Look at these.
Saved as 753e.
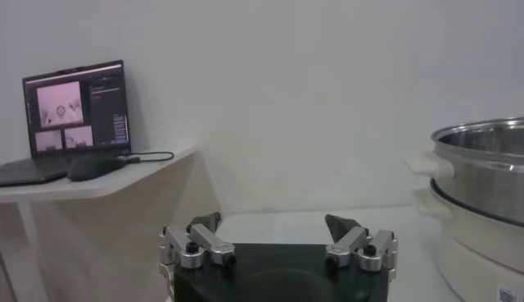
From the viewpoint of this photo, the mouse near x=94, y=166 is 495mm away.
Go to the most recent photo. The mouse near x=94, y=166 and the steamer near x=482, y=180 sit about 593mm from each other.
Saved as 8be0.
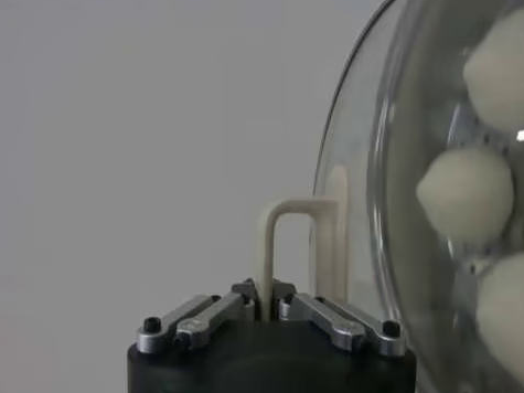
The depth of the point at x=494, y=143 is 258mm.
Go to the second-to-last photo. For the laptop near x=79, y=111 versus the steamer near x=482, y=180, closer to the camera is the steamer.
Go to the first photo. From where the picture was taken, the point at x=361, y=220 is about 647mm away.
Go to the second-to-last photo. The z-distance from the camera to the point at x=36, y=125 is 771mm.
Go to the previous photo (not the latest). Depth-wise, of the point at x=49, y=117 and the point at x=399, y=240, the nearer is the point at x=399, y=240.
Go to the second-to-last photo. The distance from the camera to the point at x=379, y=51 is 631mm.
